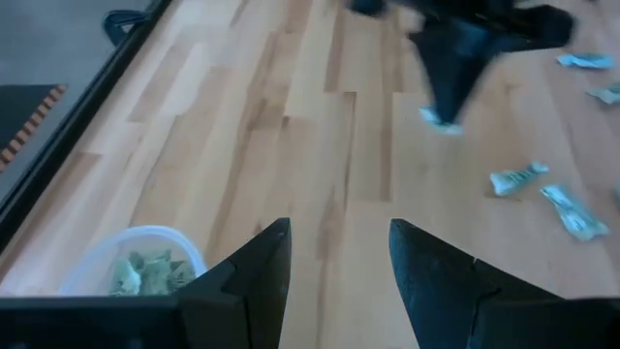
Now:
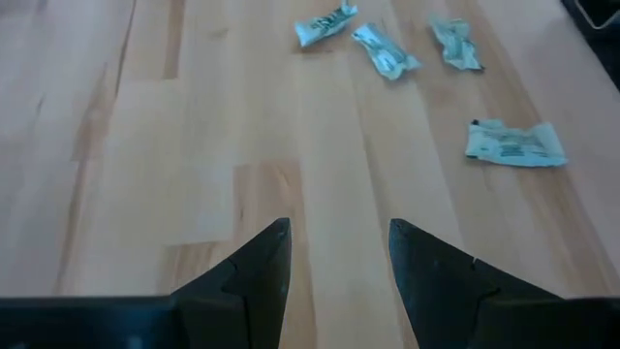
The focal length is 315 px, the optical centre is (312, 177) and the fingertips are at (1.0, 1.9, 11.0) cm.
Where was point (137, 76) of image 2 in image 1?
[360, 196]
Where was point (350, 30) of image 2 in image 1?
[538, 184]
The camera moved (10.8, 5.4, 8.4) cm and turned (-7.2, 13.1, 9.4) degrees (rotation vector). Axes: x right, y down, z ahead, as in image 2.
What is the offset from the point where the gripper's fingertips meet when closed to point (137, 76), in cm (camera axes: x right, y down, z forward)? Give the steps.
In image 1: (360, 196)
Lens distortion: small
With the camera's turn undone = (360, 196) rotated by (7.2, -13.1, -9.4) degrees = (287, 154)
Parallax in x = 287 − 137 = 150 px
Pixels from centre = 287 − 312 = -25 px
Depth = (focal length × move right − pixels from centre × move ahead) ÷ parallax = (315 × 10.8 − (-25) × 8.4) ÷ 150 = (3402 − (-210)) ÷ 150 = 3612 ÷ 150 = 24.1 cm
Right of the camera ≈ -13.6 cm
Down from the camera ≈ -7.8 cm
Offset = (right, down, depth) − fingertips = (-13.6, -7.8, 24.1) − (1.0, 1.9, 11.0) = (-14.6, -9.7, 13.1) cm
If I closed now, would that point be between the fingertips? no
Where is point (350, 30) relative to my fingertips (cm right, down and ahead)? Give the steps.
In image 1: (538, 184)
Lens distortion: small
With the camera's turn undone = (538, 184) rotated by (7.2, -13.1, -9.4) degrees = (440, 118)
Parallax in x = 440 − 350 = 90 px
Pixels from centre = 440 − 312 = 128 px
Depth = (focal length × move right − pixels from centre × move ahead) ÷ parallax = (315 × 10.8 − 128 × 8.4) ÷ 90 = (3402 − 1075.2) ÷ 90 = 2326.8 ÷ 90 = 25.9 cm
Right of the camera = (x − centre x) × depth ÷ focal length = (350 − 312) × 25.9 ÷ 315 = 3.1 cm
Down from the camera = (y − centre y) × depth ÷ focal length = (30 − 177) × 25.9 ÷ 315 = -12.1 cm
Offset = (right, down, depth) − fingertips = (3.1, -12.1, 25.9) − (1.0, 1.9, 11.0) = (2.1, -14.0, 14.9) cm
If I closed now, would that point be between the fingertips? no
